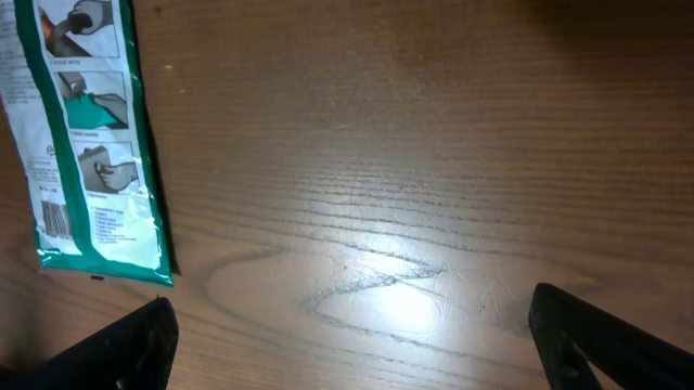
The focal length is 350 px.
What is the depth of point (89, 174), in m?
0.261
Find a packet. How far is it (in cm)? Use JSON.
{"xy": [71, 85], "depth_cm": 23.8}
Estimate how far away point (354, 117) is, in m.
0.210
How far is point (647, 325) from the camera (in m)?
0.199
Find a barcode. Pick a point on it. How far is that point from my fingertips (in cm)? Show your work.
Where the fingertips would meet: at (342, 322), depth ≈ 9.5 cm
Barcode: at (59, 229), depth ≈ 29.0 cm
Ahead = object depth - fingertip depth = 29.0 - 9.5 = 19.5 cm
Right of the fingertips ≈ -23.7 cm
Down from the fingertips ≈ -0.5 cm
Distance = sqrt(ahead^2 + right^2 + down^2) = sqrt(19.5^2 + (-23.7)^2 + (-0.5)^2) = 30.7 cm
